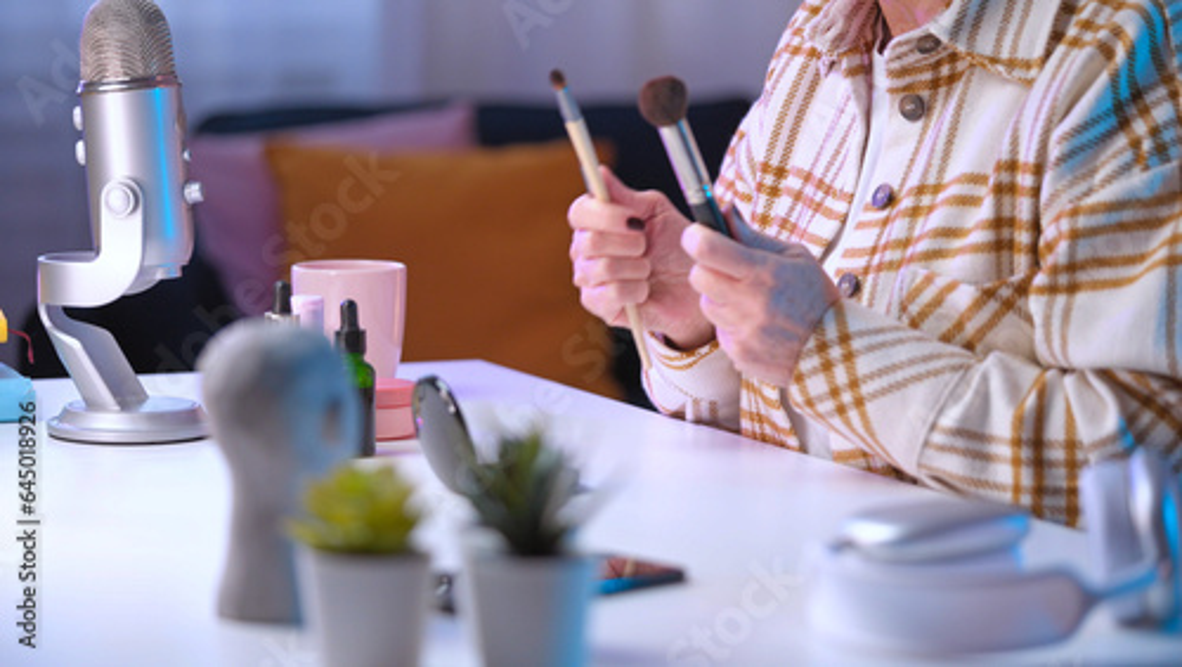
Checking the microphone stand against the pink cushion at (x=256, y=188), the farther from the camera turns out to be the pink cushion.
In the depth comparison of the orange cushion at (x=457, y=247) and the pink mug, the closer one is the pink mug.
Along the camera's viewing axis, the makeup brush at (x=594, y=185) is 151 centimeters out.
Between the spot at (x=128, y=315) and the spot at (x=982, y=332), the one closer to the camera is the spot at (x=982, y=332).
